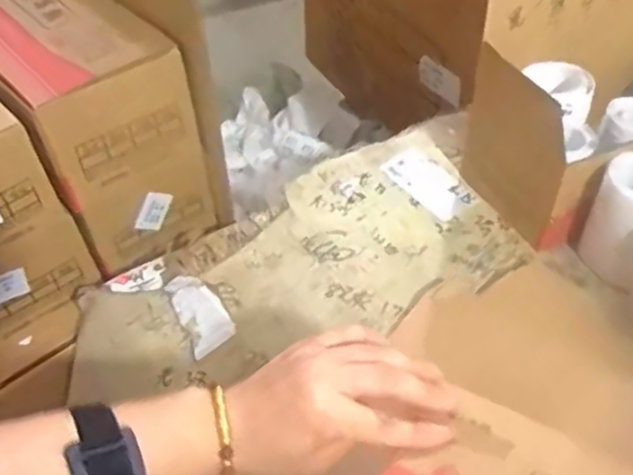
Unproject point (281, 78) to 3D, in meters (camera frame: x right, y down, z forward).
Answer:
(-0.066, -0.298, 1.304)

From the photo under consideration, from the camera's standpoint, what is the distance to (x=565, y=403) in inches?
20.23

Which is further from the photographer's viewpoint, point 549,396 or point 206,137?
point 206,137

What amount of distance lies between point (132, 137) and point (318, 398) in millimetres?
320

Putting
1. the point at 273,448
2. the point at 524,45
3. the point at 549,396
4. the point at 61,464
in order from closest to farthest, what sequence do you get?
1. the point at 61,464
2. the point at 273,448
3. the point at 549,396
4. the point at 524,45

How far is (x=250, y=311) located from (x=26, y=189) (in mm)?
207

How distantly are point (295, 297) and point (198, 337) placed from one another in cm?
9.2

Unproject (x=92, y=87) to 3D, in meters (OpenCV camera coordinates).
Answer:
(-0.176, -0.117, 0.545)

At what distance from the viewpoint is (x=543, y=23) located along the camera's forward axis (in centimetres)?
63.2

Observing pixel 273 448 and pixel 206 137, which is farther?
pixel 206 137

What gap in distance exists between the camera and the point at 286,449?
15.19 inches

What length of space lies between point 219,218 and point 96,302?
0.17 meters

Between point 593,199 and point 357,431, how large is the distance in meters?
0.34

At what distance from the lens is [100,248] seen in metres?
0.65

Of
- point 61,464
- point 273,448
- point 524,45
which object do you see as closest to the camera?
point 61,464

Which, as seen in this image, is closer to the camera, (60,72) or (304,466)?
(304,466)

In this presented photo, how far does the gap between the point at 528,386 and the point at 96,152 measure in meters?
0.40

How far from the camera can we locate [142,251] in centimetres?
69.0

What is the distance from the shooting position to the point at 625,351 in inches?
21.71

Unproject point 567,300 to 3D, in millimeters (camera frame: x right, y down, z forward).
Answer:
(218, 55, 587)

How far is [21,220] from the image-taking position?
0.56 metres

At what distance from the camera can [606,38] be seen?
682 millimetres

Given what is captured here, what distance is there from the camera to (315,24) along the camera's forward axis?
1.52m
